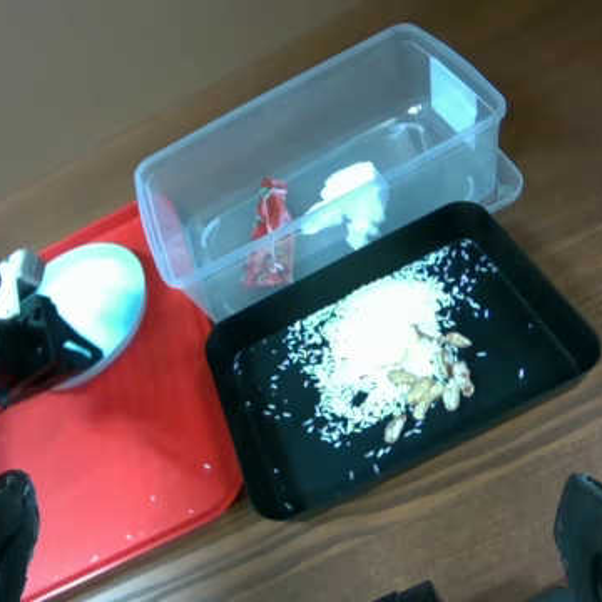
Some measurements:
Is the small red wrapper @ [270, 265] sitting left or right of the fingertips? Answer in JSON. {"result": "left"}
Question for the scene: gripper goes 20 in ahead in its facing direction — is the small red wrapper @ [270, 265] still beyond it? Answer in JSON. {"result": false}
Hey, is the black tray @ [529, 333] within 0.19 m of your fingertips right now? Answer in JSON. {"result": false}
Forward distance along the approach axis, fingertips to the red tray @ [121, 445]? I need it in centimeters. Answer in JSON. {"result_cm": 31.7}
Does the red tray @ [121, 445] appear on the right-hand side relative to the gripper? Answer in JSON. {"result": false}
